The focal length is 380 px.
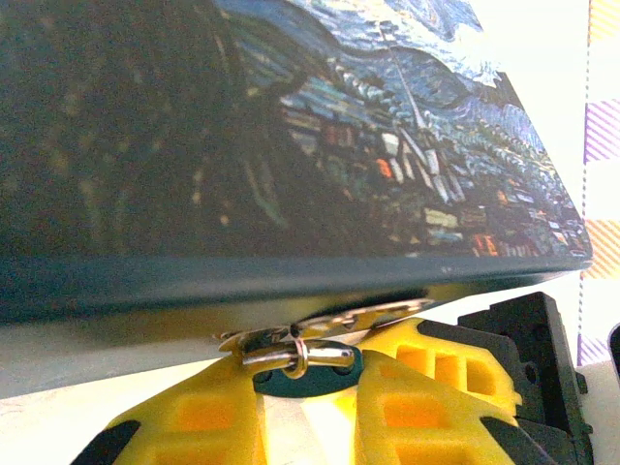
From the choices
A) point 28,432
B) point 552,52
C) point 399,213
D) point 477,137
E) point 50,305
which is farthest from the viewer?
point 552,52

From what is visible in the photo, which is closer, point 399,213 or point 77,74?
point 77,74

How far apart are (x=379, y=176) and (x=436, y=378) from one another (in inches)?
3.35

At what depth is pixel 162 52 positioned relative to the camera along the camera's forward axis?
5.0cm

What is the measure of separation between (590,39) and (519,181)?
66.4 cm

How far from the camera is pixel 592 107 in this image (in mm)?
563

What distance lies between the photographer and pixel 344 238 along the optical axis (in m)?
0.06

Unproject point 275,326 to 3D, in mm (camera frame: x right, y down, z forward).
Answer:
(-6, 18, 75)

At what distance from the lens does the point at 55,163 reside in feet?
0.13

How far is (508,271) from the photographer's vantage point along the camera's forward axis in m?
0.07

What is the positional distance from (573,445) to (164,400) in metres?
0.13

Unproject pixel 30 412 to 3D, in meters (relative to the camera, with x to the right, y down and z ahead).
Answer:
(-0.086, 0.056, 0.118)

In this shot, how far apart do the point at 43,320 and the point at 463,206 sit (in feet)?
0.23

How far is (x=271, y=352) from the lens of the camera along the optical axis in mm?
78

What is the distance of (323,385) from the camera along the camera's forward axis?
87 mm

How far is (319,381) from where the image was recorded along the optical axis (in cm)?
8.8

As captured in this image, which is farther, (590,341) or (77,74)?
(590,341)

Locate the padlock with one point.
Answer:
(308, 378)
